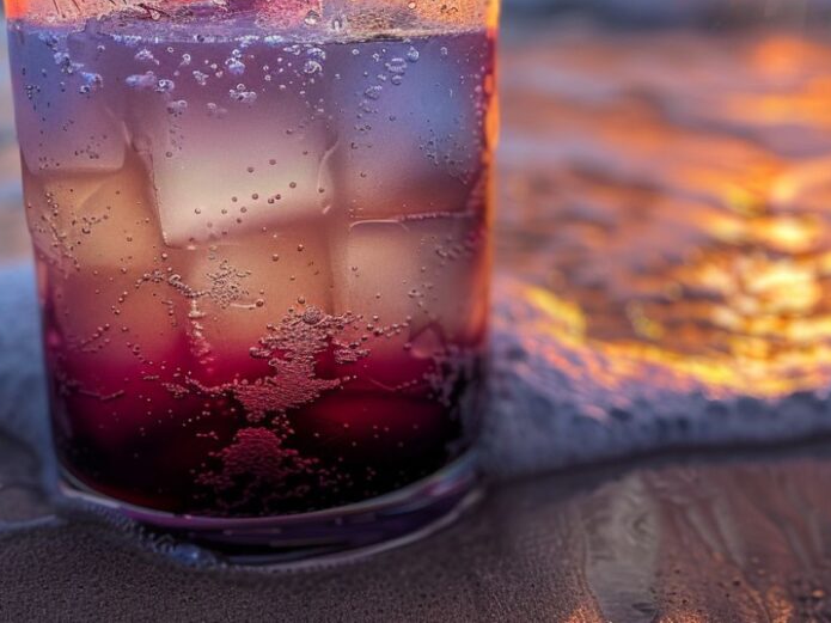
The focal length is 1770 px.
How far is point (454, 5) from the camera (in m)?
0.307
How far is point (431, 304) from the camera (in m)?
0.316
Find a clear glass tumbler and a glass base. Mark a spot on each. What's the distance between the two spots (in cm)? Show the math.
Clear glass tumbler: pixel (260, 219), depth: about 29.6 cm
Glass base: pixel (313, 526), depth: about 31.4 cm
Offset in the image plane: about 5.5 cm
Depth offset = 31.4 - 29.6 = 1.8 cm
Total distance = sqrt(offset in the image plane^2 + depth offset^2) = sqrt(5.5^2 + 1.8^2) = 5.8 cm
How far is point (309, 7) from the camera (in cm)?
29.2
